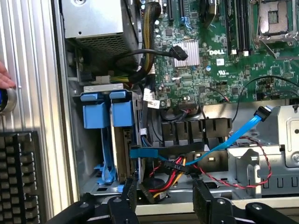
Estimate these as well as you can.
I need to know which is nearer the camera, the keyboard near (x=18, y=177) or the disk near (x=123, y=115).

The disk

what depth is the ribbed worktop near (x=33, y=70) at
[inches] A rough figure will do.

15in

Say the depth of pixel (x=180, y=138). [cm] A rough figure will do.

26cm

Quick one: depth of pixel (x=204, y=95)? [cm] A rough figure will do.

33cm

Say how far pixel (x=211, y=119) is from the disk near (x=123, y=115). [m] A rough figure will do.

0.13m

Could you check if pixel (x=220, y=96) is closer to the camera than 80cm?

Yes

